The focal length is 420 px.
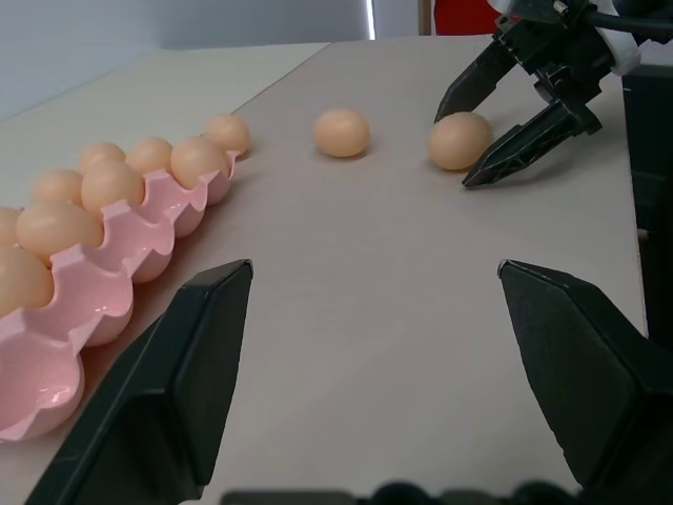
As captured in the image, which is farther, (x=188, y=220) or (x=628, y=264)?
(x=188, y=220)

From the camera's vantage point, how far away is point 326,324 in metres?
0.211

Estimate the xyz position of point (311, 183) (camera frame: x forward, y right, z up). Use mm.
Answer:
(323, -18, 55)

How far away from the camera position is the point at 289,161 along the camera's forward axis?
0.356 m

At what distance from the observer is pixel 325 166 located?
0.339 metres

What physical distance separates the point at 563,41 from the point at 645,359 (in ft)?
0.816

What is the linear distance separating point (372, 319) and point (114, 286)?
5.58 inches

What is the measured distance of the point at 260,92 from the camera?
51.8 centimetres

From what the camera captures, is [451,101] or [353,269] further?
[451,101]

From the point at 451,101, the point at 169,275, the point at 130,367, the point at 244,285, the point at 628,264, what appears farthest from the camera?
the point at 451,101

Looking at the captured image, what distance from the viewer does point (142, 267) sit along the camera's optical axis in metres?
0.222

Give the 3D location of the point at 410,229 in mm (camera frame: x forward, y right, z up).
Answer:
(260, 47, 15)

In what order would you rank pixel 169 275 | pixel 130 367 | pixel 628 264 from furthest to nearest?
1. pixel 169 275
2. pixel 628 264
3. pixel 130 367

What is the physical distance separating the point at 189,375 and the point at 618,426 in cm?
6.5

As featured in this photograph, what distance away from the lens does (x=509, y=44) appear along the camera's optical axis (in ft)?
0.874

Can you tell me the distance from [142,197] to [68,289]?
8.5 centimetres

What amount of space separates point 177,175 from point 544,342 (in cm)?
27.6

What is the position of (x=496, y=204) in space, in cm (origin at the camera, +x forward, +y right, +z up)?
(26.5, 10.3, 3.2)

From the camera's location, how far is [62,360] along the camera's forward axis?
19.5 centimetres

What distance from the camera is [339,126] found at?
326mm

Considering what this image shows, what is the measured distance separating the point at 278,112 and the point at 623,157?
0.323 m

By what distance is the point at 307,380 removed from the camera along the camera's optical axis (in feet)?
0.613

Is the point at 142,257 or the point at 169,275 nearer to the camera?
the point at 142,257
